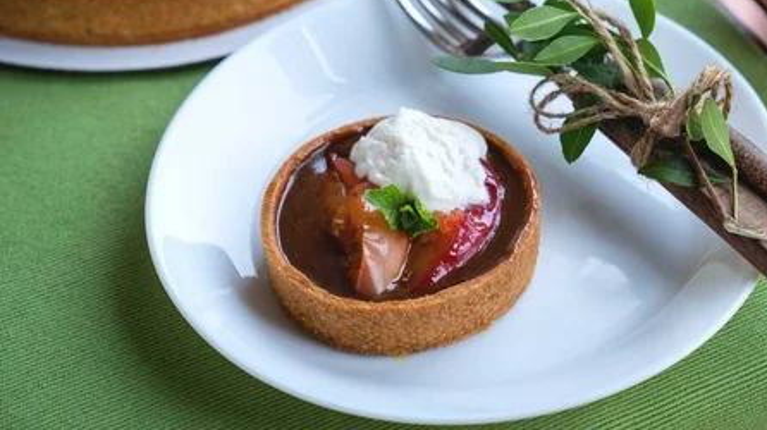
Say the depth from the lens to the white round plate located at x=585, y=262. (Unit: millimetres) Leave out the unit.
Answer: 645
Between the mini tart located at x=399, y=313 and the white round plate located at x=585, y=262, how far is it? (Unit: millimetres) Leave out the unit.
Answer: 78
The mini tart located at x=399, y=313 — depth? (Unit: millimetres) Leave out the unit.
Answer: 595
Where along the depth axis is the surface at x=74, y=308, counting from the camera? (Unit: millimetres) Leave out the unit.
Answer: 647
